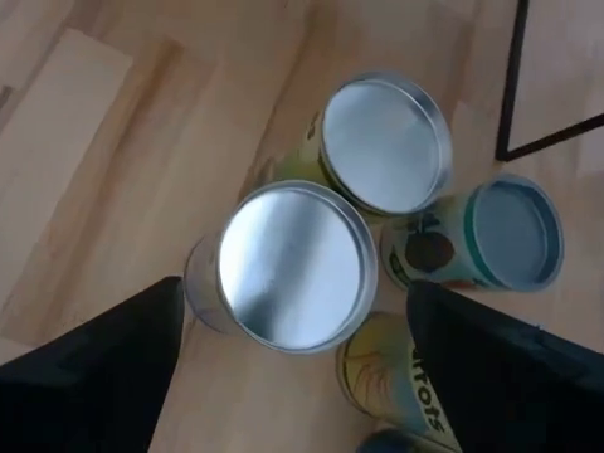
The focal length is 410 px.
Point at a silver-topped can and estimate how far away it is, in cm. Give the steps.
Position in the image: (293, 263)
Edge pixels: (261, 342), (313, 183)
Apparent size = √((313 − 261)² + (342 − 183)²) = 167 px
Actual size ≈ 6.6 cm
Depth = focal length × actual size / apparent size = 410 × 6.6 / 167 = 16.2 cm
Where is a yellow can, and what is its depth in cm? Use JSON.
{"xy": [397, 376], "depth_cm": 20.8}
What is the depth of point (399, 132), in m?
0.187
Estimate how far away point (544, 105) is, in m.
0.368
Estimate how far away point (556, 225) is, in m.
0.227
